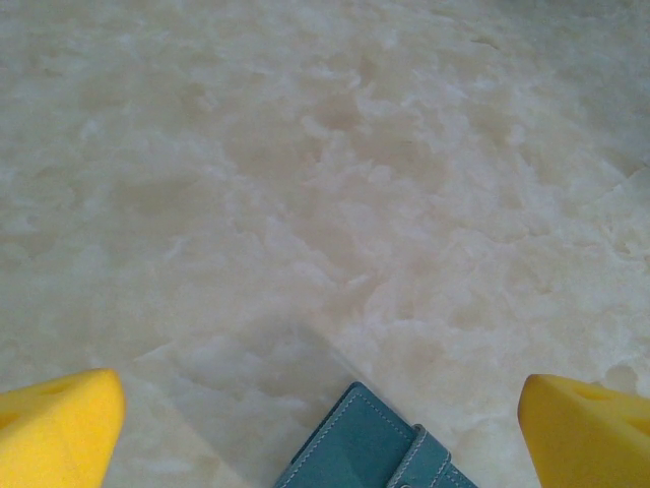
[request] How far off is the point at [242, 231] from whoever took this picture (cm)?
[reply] Approximately 26.2 cm
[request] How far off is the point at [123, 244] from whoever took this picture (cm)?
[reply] Approximately 24.5 cm
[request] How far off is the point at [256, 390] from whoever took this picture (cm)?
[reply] Approximately 22.8 cm
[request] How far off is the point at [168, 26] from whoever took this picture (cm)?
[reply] Approximately 31.4 cm
